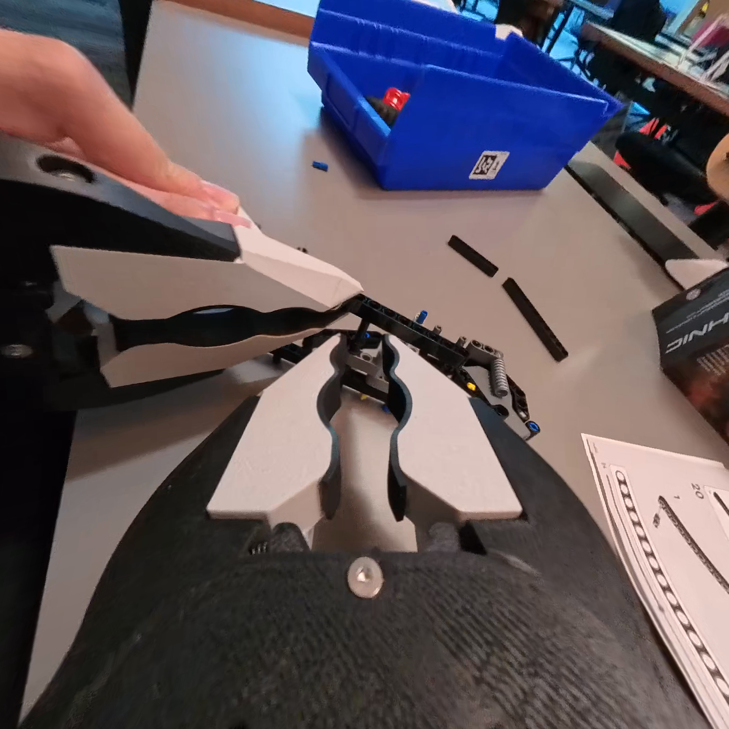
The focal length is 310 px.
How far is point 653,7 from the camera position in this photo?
2.742 m

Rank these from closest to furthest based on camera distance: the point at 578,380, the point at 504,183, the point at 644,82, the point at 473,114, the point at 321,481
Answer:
the point at 321,481 < the point at 578,380 < the point at 473,114 < the point at 504,183 < the point at 644,82

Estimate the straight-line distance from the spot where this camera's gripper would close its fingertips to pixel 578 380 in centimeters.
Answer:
19.4

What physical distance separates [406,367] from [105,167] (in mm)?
109

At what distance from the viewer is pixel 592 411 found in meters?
0.229

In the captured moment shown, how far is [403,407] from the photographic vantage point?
0.306ft

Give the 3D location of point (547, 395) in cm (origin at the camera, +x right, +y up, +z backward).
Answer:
(13.5, -2.3, -22.6)

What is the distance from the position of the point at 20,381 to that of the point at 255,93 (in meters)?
0.423

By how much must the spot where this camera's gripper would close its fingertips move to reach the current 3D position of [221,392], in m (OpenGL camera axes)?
(-0.078, -0.030, -0.015)

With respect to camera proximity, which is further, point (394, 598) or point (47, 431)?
point (47, 431)

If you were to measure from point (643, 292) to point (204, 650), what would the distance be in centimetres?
46.8

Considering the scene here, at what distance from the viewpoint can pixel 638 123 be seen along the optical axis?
2.309m

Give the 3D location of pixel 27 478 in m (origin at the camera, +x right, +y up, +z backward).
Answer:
(-0.141, -0.048, -0.128)

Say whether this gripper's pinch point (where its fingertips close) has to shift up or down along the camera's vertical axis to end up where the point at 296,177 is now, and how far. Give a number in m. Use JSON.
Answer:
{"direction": "up", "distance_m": 0.164}

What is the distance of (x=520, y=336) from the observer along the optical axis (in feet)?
0.832

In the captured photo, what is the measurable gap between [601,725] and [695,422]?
32.5cm

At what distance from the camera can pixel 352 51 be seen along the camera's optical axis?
14.26 inches

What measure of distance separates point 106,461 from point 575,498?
17.8 cm

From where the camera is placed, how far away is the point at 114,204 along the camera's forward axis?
6.7 cm

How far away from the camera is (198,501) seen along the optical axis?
0.212 feet

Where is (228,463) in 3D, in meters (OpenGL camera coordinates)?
(-0.032, -0.024, -0.073)

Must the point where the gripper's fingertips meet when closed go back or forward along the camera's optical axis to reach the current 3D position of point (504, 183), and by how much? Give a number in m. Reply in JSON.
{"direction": "forward", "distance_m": 0.229}

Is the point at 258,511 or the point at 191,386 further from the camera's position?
the point at 191,386

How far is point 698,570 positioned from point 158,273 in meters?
0.306

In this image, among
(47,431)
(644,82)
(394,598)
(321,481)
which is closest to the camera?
(394,598)

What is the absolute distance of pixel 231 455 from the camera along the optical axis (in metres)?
0.075

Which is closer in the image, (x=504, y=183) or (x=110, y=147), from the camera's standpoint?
(x=110, y=147)
